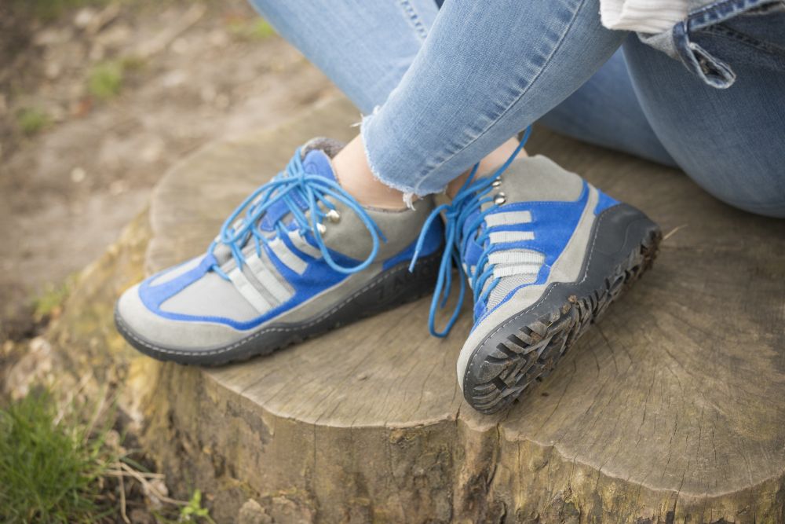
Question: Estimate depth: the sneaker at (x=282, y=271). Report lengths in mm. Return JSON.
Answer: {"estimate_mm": 883}

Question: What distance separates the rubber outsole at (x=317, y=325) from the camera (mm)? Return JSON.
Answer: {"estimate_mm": 905}

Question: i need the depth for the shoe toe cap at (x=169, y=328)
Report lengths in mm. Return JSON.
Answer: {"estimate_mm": 881}

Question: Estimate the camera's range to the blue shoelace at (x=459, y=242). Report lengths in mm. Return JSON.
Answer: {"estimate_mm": 897}

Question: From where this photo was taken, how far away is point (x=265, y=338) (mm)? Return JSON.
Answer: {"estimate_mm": 888}

